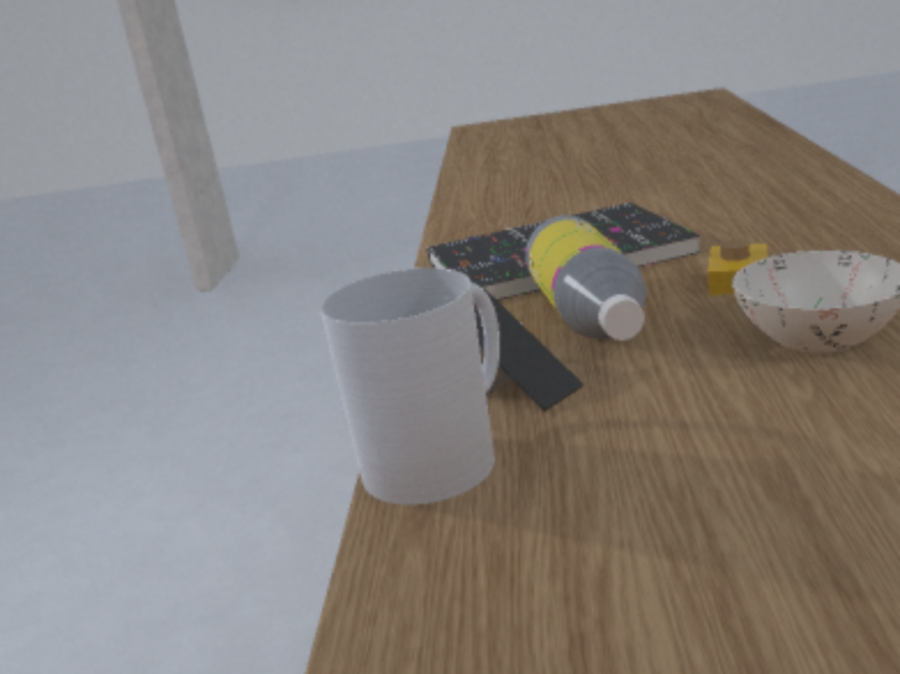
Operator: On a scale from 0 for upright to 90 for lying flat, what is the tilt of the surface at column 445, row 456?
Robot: About 1 deg.
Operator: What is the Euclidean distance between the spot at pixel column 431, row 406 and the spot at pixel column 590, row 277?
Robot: About 21.8 cm.
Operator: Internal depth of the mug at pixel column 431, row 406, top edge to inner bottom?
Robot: About 11.4 cm.
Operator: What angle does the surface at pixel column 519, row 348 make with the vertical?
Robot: About 55 deg.
